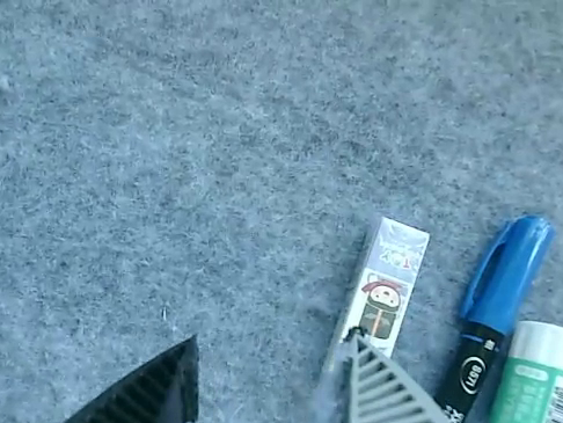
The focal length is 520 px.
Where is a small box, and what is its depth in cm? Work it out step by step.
Pixel: (394, 243)
Opposite edges: (357, 277), (411, 294)
Apparent span = sqrt((411 - 357)^2 + (294 - 277)^2) = 57 px
Real span: about 1.7 cm
Distance from the camera = focal length * real span / apparent span = 520 * 1.7 / 57 = 15.5 cm
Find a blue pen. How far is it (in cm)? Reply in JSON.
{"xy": [497, 290], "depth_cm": 17.6}
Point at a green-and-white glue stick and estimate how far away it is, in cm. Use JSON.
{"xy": [533, 402], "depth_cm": 16.1}
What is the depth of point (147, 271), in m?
0.18
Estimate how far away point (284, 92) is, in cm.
19.6
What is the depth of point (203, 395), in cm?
17.3
